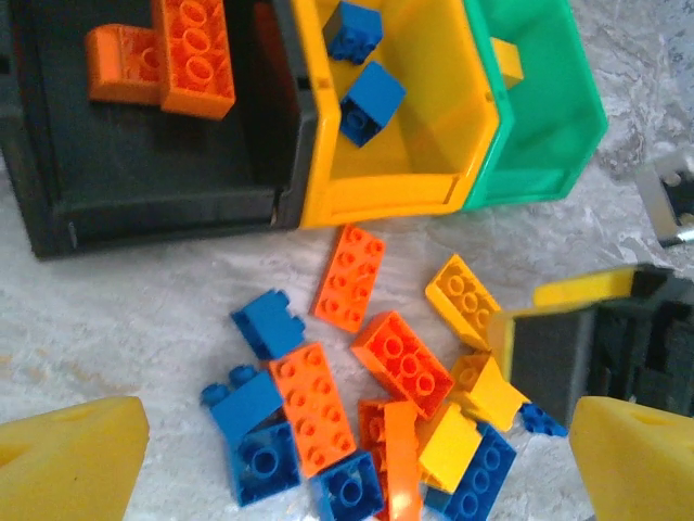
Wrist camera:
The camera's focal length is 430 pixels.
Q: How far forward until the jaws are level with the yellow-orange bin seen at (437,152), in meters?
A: Roughly 0.227 meters.
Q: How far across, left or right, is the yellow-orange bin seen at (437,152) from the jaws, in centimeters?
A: About 5.4 centimeters to the right, I think.
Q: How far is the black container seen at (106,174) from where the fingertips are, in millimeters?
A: Approximately 197 millimeters.
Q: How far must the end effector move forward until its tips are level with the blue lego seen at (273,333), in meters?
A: Approximately 0.108 meters.
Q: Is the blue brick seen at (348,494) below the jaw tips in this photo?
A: Yes.
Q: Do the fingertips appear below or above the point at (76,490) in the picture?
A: In the picture, the fingertips are above the point at (76,490).
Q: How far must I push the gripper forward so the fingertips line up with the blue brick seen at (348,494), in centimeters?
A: Estimated 8.4 centimeters.
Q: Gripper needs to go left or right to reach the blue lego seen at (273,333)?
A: Left, as far as I can tell.
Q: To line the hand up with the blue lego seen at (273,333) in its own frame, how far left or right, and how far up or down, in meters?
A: Go 0.042 meters to the left and 0.053 meters down.
